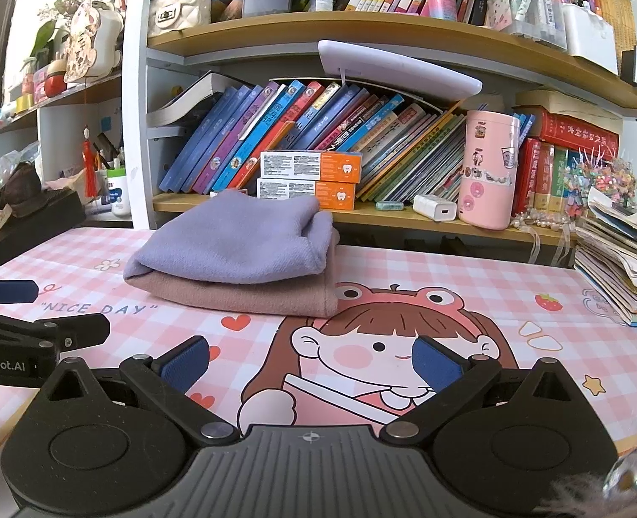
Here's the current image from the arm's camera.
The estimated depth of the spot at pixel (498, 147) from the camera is 35.4 cm.
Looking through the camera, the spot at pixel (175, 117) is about 44.4 cm away.
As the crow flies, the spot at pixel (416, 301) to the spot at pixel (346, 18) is 37.0 cm.
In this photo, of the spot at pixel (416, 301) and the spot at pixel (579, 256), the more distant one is the spot at pixel (579, 256).
